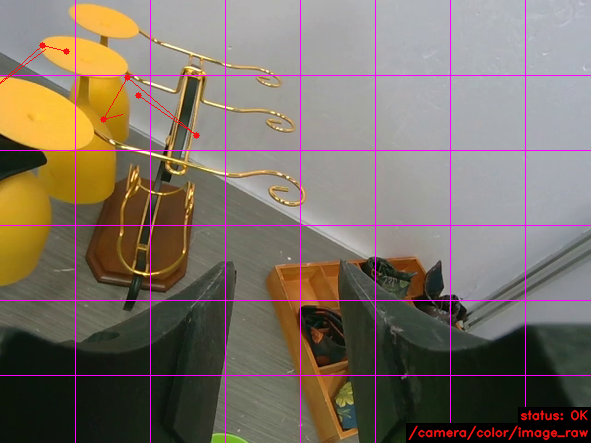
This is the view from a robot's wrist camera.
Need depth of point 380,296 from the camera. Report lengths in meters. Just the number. 0.102
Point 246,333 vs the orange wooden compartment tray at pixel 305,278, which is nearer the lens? point 246,333
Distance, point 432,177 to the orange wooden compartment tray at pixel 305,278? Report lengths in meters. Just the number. 0.292
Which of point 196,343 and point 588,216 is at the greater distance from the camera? point 588,216
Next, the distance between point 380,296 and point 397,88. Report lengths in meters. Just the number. 0.550
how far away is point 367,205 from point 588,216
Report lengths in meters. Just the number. 0.377
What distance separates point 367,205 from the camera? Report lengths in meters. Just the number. 0.721
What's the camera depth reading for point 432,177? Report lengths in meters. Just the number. 0.651
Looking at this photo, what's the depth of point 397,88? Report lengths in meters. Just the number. 0.576
